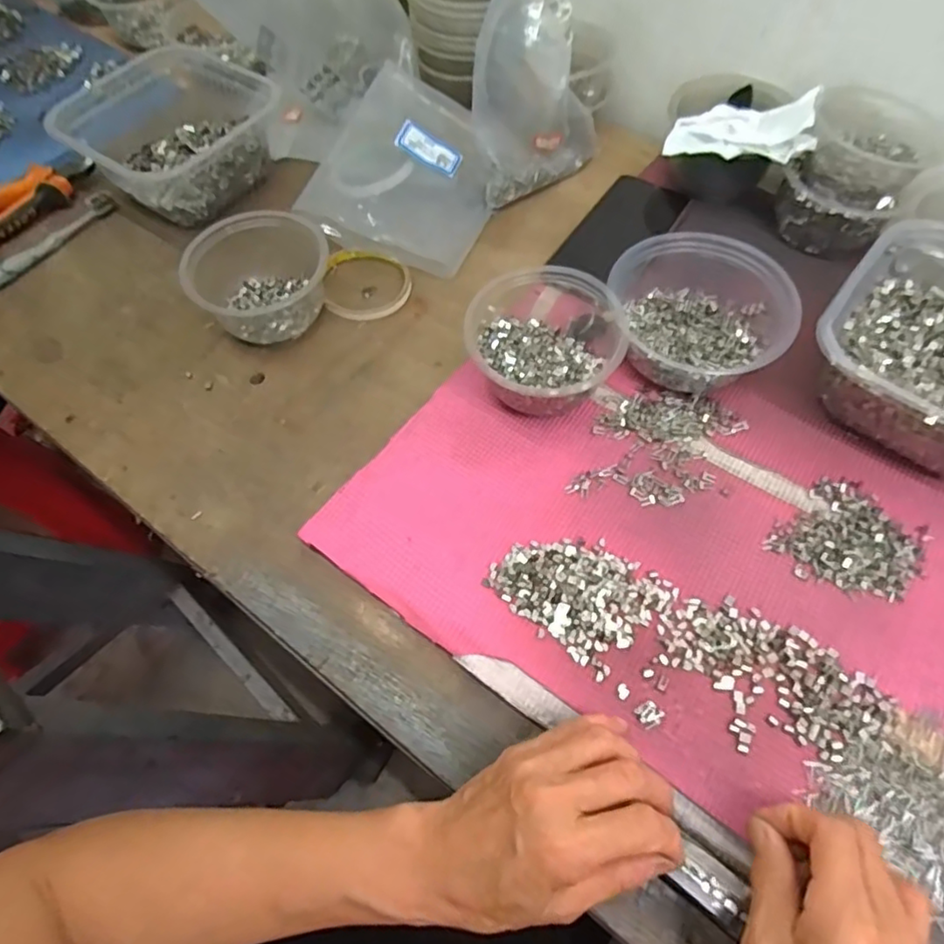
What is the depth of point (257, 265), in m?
0.488
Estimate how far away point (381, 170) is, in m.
0.592
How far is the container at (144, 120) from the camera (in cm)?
61.3
